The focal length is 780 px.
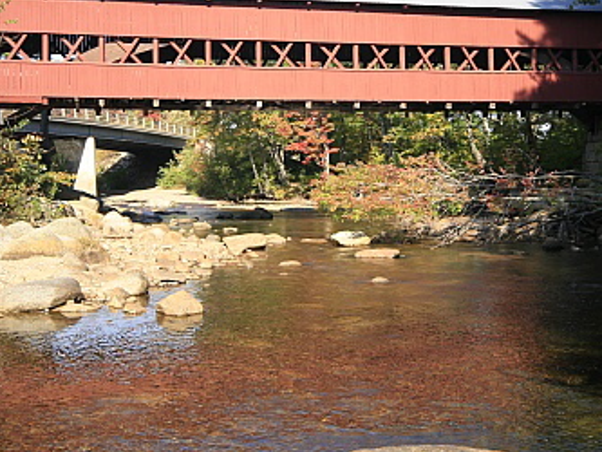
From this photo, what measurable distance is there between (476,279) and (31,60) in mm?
14193

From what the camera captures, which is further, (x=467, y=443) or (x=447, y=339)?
(x=447, y=339)

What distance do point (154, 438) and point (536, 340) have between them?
4742mm

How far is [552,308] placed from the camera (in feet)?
35.0

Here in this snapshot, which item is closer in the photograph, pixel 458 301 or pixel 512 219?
pixel 458 301

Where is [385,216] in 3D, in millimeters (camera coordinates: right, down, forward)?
(2325, -281, 21250)

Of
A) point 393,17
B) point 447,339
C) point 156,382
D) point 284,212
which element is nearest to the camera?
point 156,382

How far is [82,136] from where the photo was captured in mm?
34380

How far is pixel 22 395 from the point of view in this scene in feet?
23.0

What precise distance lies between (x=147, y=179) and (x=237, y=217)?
84.3 ft

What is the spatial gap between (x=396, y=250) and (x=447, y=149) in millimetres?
15118

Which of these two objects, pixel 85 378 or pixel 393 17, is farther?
pixel 393 17

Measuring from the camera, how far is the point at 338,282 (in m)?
13.1

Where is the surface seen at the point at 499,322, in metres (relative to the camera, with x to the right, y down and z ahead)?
(2.51, 1.21, 9.87)

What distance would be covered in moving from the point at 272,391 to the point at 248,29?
17292 mm

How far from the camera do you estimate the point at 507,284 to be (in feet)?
41.5

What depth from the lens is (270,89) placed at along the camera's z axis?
22832 millimetres

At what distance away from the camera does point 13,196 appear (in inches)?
698

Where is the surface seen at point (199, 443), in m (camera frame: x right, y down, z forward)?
(-0.74, 1.59, 5.88)

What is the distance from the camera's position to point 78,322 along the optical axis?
999cm

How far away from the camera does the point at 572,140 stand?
94.7 ft

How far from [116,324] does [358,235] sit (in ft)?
33.1

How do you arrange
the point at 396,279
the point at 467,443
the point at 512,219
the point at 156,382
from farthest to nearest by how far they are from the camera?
1. the point at 512,219
2. the point at 396,279
3. the point at 156,382
4. the point at 467,443
